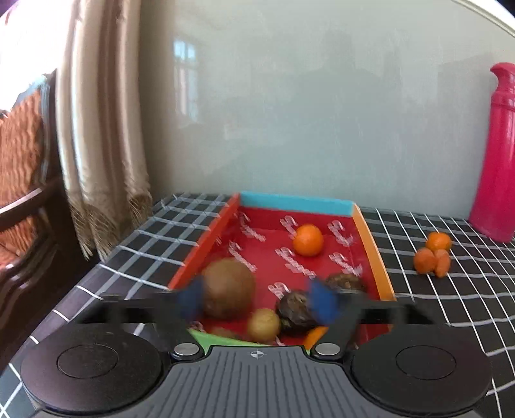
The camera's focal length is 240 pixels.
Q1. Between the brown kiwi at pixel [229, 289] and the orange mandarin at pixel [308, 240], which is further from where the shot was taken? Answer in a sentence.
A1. The orange mandarin is further away.

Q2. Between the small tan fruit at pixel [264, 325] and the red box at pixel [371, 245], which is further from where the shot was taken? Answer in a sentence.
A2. The red box is further away.

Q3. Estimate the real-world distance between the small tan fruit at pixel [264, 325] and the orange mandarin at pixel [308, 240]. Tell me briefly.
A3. ~139 mm

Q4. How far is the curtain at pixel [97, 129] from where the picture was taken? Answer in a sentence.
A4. The depth is 396 mm.

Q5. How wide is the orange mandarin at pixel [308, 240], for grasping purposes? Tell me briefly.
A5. 40 mm or so.

